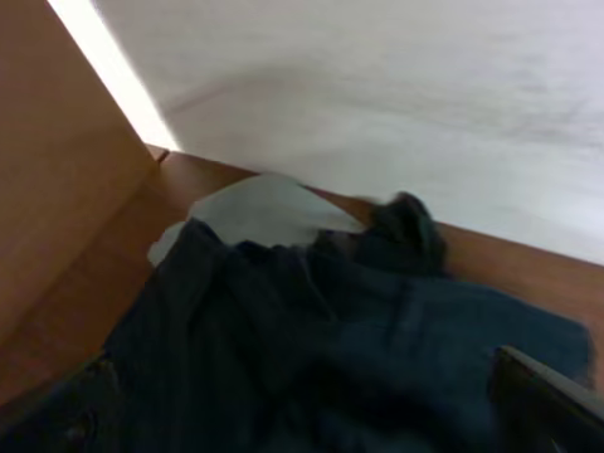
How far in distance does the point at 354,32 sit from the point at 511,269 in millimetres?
230

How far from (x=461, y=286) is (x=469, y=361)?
43 millimetres

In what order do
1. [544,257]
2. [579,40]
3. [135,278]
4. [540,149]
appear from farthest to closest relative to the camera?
[135,278] > [544,257] > [540,149] > [579,40]

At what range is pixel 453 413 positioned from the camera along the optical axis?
0.721ft

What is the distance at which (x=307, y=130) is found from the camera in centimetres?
37.7

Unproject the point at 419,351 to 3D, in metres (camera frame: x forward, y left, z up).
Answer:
(0.228, -0.066, -0.070)

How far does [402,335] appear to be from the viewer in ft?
0.759

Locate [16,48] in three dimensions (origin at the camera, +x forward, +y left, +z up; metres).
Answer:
(0.343, 0.240, 0.150)

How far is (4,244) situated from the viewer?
37.9 cm

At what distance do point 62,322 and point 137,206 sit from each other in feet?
0.484

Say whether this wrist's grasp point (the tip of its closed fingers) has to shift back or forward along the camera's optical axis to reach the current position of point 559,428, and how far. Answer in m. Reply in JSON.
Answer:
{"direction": "back", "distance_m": 0.025}

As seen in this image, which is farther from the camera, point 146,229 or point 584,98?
point 146,229

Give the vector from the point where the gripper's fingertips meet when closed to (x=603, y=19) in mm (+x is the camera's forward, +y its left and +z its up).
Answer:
(104, -150, 137)

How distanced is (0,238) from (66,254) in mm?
72

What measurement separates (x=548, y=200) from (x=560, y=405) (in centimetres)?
27.9

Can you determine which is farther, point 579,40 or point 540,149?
point 540,149

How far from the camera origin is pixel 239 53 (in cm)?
34.2

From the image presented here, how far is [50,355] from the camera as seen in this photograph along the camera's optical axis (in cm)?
38.6

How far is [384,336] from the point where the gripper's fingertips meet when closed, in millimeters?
150

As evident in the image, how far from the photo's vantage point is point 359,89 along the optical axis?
311 millimetres

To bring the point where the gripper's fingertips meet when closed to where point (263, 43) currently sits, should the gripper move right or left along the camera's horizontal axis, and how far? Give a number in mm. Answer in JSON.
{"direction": "left", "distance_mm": 30}

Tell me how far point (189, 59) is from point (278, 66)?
0.101 metres

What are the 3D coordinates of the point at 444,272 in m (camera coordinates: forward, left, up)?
(0.344, -0.121, -0.039)

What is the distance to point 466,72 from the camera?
0.258 metres

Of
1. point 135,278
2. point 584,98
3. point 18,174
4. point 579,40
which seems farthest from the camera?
point 135,278

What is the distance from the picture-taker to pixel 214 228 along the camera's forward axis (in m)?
0.416

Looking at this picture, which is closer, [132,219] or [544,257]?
[544,257]
